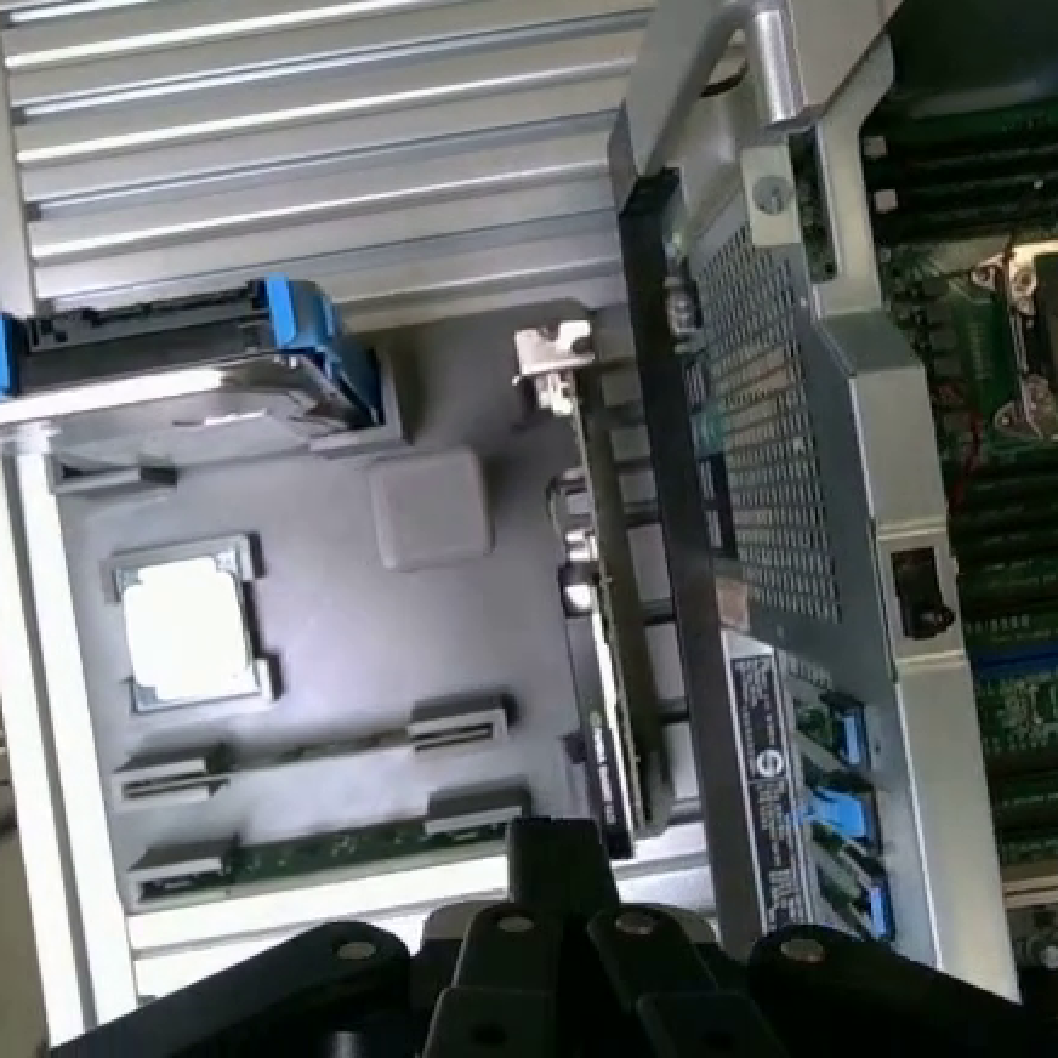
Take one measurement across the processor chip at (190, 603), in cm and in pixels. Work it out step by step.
True size ≈ 6.0 cm
Edge pixels: (182, 544), (205, 703)
Size in the image = √((205 − 182)² + (703 − 544)²) = 161 px
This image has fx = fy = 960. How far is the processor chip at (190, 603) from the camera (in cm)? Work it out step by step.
Depth = focal length × true size / size in the image = 960 × 6.0 / 161 = 35.8 cm
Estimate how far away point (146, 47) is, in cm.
39.2
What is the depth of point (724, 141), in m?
0.318
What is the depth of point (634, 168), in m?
0.335
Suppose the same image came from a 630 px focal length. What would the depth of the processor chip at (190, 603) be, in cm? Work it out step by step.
Depth = focal length × true size / size in the image = 630 × 6.0 / 161 = 23.5 cm
